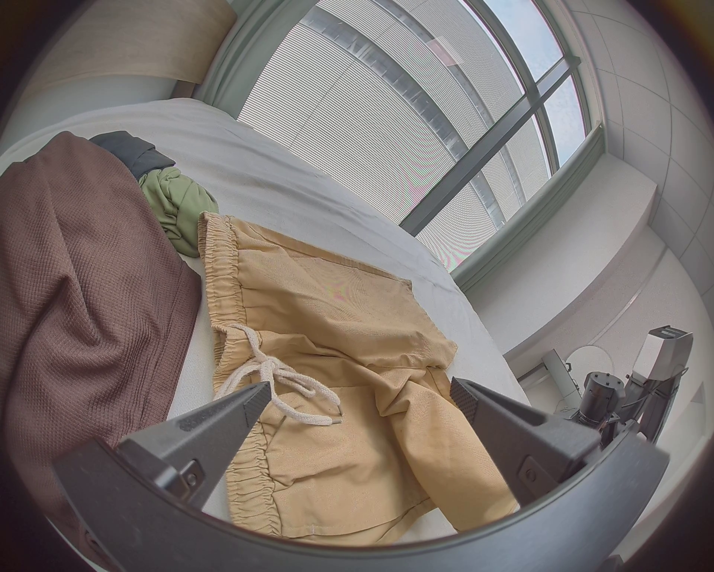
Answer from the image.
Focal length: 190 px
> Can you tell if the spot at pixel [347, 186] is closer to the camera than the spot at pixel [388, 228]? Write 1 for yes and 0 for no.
0
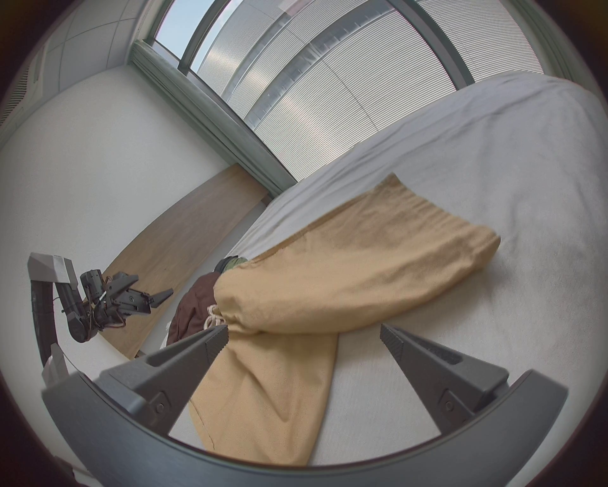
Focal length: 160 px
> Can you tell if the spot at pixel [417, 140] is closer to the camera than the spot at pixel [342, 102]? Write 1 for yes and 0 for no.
1
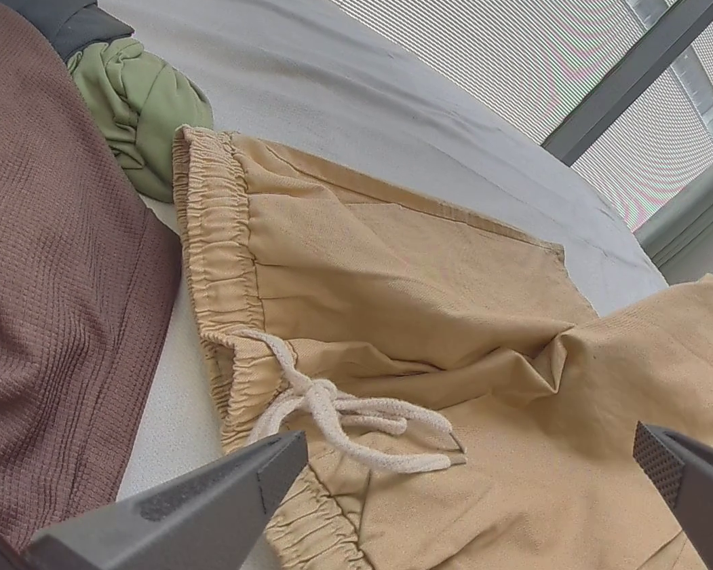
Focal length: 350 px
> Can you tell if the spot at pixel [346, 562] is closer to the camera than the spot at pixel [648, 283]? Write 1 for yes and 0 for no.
1
